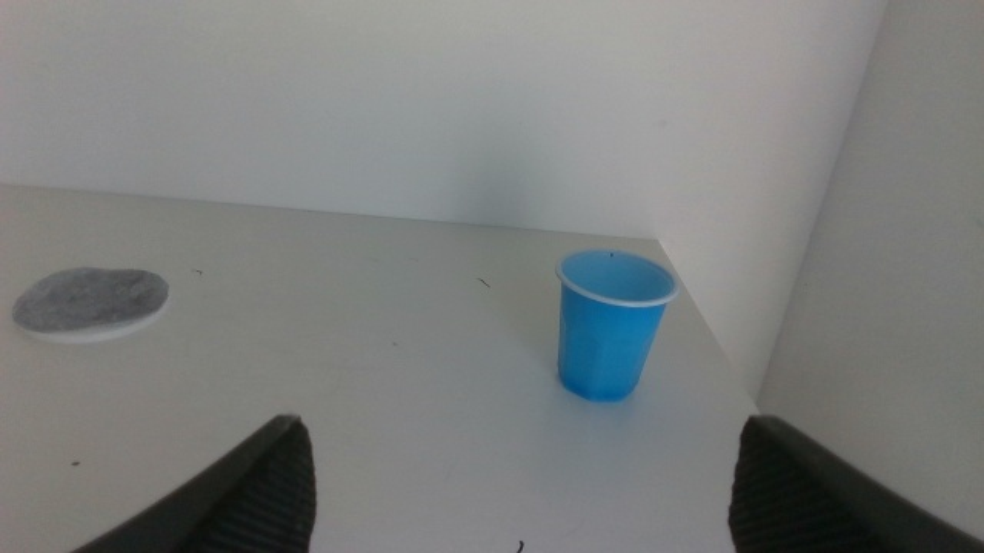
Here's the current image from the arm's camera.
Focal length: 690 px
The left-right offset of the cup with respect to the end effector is 6.1 centimetres right.
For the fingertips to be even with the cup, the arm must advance 25.1 centimetres.
